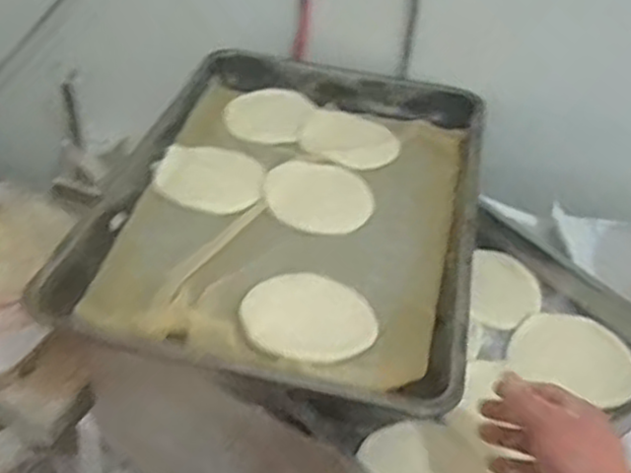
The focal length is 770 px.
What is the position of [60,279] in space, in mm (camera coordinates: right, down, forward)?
(-222, 37, 664)

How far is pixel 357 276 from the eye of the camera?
0.780 metres

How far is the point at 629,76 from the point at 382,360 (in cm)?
56.7

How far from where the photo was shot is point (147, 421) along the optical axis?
889 mm

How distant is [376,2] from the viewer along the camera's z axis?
99.2 centimetres

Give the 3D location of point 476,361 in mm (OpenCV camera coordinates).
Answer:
(157, 122, 763)

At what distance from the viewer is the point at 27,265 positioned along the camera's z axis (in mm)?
1167

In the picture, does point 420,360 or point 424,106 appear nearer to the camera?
point 420,360

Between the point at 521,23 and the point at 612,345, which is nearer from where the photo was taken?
the point at 612,345

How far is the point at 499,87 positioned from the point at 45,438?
2.621ft

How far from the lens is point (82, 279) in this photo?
691 mm

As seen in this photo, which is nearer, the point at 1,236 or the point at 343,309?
the point at 343,309

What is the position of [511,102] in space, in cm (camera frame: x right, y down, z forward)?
(27.9, -19.1, 111.6)

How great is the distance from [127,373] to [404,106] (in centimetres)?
51.6

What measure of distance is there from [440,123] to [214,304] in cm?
49.0

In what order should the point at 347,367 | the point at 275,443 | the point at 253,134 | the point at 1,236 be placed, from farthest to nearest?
the point at 1,236
the point at 253,134
the point at 275,443
the point at 347,367

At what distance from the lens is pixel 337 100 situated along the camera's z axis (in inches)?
41.35

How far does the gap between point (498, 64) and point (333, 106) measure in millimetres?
240

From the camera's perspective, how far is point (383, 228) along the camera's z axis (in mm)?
859

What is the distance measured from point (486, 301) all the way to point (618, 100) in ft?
1.209

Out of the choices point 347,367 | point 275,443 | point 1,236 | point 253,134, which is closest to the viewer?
point 347,367

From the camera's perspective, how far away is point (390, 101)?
1.058 meters

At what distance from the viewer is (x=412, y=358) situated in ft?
2.266
